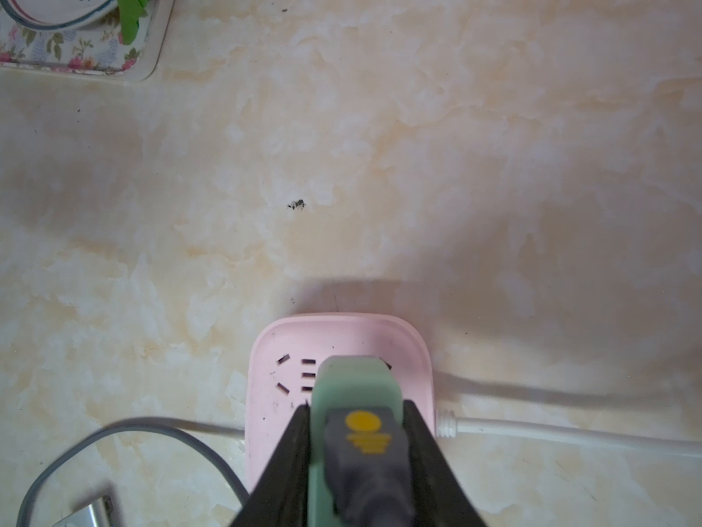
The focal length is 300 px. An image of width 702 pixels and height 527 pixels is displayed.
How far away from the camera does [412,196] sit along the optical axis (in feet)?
0.579

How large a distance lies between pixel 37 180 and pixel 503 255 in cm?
37.5

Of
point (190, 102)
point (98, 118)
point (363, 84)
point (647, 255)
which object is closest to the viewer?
point (647, 255)

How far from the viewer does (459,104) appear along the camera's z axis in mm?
174

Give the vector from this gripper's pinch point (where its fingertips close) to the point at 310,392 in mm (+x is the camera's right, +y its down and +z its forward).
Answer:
(-23, 13, 55)

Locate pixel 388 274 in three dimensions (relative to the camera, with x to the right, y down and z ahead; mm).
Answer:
(22, 6, 176)

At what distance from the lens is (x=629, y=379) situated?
0.142 m

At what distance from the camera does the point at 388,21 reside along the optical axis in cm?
19.0

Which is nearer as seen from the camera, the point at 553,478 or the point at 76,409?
the point at 553,478

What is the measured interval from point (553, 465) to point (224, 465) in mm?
188

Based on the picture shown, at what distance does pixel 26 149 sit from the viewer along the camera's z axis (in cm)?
26.7

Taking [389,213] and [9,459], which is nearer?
[389,213]

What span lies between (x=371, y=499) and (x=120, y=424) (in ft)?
0.770

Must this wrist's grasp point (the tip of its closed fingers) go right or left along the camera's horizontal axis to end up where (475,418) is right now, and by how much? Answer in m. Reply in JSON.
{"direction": "right", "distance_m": 0.064}

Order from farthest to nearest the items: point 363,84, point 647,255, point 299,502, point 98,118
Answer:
point 98,118, point 363,84, point 647,255, point 299,502

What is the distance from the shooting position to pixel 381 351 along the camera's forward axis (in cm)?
14.5

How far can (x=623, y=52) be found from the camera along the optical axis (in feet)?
0.505

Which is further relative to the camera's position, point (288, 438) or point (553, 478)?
point (553, 478)

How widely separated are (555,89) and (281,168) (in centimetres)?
17.1

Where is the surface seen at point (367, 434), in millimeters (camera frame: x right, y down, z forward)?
(4, 38, 72)

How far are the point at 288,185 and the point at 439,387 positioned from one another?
5.85 inches

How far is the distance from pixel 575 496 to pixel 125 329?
0.291m

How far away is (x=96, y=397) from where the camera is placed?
0.731 feet

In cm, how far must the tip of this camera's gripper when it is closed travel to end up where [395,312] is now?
8.2

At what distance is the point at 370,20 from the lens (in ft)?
0.632

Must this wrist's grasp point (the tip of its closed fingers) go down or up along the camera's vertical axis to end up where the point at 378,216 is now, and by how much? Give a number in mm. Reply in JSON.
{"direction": "up", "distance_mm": 75}

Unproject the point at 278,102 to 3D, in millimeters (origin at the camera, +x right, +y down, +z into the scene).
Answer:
(-51, -106, 205)
